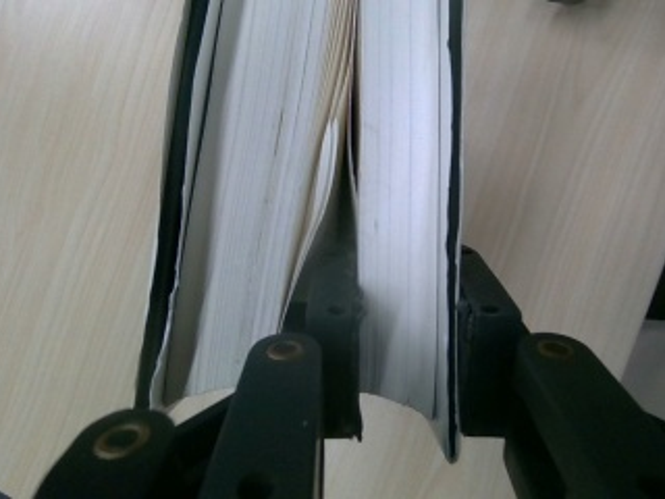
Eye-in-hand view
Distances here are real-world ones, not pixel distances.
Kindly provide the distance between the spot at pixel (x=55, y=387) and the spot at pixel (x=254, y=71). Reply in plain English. I get 12.8 inches.
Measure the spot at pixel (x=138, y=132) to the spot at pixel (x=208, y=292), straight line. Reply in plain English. About 10.3 inches.
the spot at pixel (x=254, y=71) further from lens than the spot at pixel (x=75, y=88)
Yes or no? No.
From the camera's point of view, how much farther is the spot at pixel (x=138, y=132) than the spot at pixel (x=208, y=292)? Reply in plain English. 8.6 inches more distance.
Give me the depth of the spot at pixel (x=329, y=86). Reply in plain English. It's about 4.1 inches away.
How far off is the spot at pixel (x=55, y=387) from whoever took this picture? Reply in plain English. About 13.2 inches from the camera.
